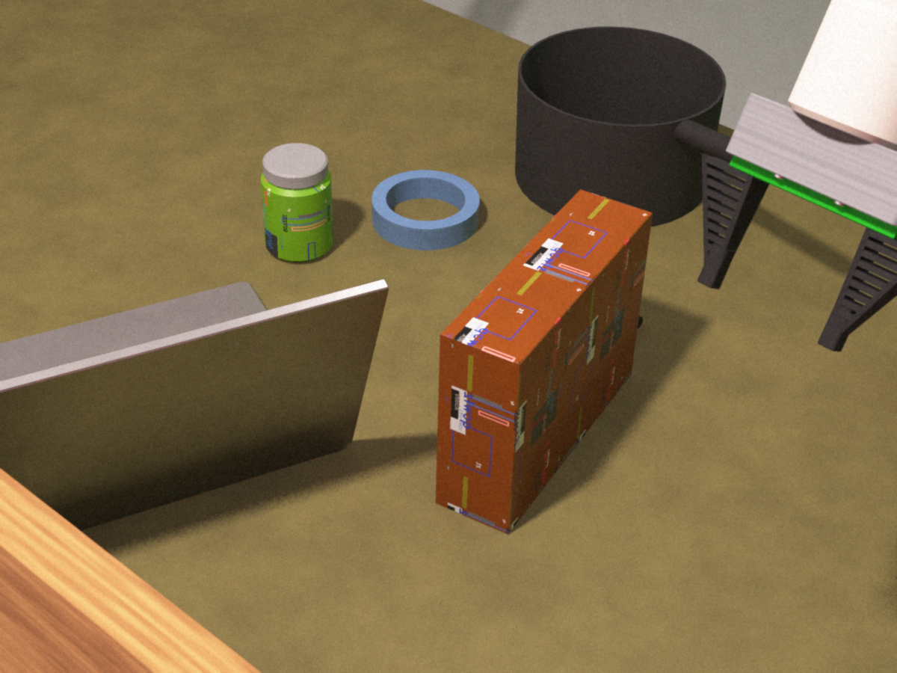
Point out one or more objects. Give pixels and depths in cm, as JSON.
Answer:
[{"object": "box", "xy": [538, 358], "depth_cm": 102.4}, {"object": "jar", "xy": [297, 203], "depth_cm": 131.5}]

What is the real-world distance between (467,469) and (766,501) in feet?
0.778

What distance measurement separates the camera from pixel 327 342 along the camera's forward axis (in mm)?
1014

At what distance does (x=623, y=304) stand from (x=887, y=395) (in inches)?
9.97

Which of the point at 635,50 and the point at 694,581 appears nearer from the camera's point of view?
the point at 694,581

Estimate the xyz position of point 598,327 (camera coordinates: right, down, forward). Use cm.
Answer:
(11.4, -0.7, 112.1)

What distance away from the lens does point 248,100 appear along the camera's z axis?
5.237 feet

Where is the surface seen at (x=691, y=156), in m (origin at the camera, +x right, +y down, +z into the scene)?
(0.229, -0.169, 1.393)

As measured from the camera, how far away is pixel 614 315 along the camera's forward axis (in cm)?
114.7

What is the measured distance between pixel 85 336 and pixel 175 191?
0.251 metres

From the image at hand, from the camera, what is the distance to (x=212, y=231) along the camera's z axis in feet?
4.590

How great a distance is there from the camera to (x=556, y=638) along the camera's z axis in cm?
102.0

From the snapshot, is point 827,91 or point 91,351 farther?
point 91,351

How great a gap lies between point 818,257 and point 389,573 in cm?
56.5

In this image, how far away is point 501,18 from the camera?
3.278 m

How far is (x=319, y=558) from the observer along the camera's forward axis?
1.074 metres

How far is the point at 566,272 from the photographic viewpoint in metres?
1.079

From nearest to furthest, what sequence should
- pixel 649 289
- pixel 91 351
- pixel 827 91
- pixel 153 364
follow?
pixel 827 91 → pixel 153 364 → pixel 91 351 → pixel 649 289
